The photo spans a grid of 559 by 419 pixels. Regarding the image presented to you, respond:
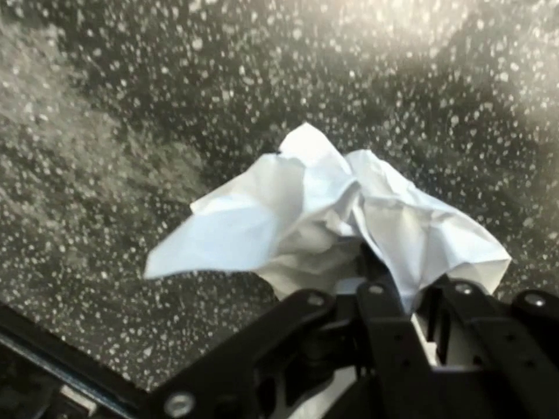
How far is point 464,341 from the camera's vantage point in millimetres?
103

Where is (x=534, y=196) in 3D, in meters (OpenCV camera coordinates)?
(0.102, -0.005, 0.162)

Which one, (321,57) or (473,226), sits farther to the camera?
(321,57)

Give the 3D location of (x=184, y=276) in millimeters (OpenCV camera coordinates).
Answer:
(-42, 30, 196)

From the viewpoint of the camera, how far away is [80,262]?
0.203 m

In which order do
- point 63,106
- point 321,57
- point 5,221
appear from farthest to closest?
point 5,221 → point 63,106 → point 321,57

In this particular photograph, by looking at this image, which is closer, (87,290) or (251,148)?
(251,148)

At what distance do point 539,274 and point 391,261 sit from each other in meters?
0.079

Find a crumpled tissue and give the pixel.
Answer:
(316, 209)

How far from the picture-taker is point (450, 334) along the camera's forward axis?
0.119 metres

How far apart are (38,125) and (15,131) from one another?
1.1cm

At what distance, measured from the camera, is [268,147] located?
173 mm

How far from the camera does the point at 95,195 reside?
191 millimetres

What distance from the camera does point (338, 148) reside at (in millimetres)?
169

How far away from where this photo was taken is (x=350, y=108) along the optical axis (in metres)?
0.164

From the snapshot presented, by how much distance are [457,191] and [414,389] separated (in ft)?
0.358

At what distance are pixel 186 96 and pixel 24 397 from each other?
0.157 meters

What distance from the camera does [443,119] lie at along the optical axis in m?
0.159
